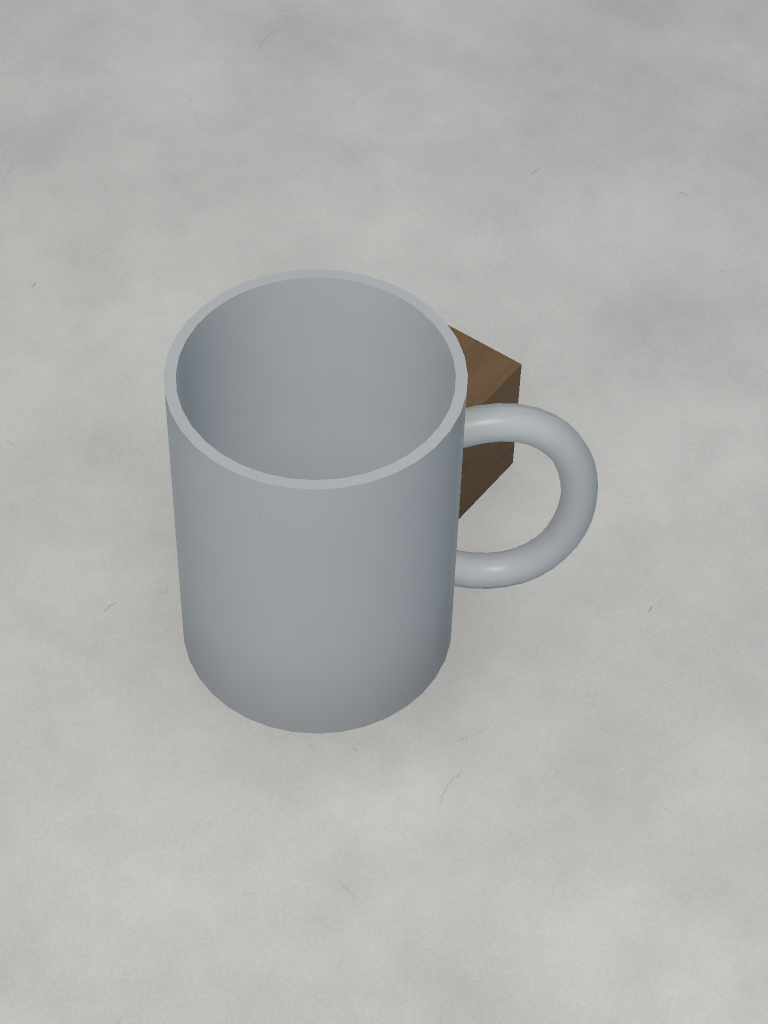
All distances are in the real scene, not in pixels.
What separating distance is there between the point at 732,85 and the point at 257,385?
0.270 metres

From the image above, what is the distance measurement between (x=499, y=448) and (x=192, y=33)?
0.234 metres

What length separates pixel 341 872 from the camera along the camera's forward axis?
0.614m

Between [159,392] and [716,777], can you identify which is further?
[159,392]

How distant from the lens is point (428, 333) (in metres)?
0.608

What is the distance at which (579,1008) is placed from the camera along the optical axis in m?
0.590

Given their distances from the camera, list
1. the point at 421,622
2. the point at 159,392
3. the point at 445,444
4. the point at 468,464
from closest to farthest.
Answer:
the point at 445,444 → the point at 421,622 → the point at 468,464 → the point at 159,392

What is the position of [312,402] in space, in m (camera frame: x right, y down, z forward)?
(-0.020, -0.030, 0.649)

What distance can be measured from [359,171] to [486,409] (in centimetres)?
21.4

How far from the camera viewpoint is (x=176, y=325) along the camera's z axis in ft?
2.440

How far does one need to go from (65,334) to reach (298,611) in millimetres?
179

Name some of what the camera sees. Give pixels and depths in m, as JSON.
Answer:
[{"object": "mug", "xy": [347, 554], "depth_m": 0.586}]

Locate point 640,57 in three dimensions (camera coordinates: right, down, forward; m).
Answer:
(0.091, -0.161, 0.835)

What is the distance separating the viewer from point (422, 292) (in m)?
0.755

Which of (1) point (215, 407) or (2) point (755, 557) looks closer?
(1) point (215, 407)

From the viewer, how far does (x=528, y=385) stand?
73.0 centimetres

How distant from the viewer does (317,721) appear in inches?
25.14

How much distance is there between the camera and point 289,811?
0.626 m
